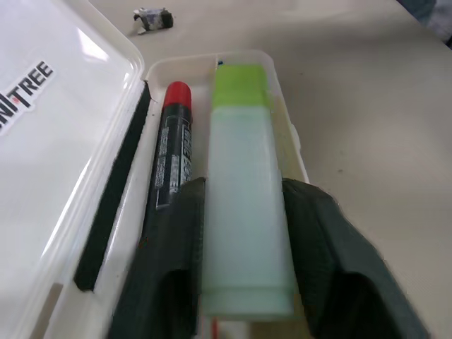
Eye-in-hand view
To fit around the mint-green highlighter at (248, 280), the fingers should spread 1.0 inches.
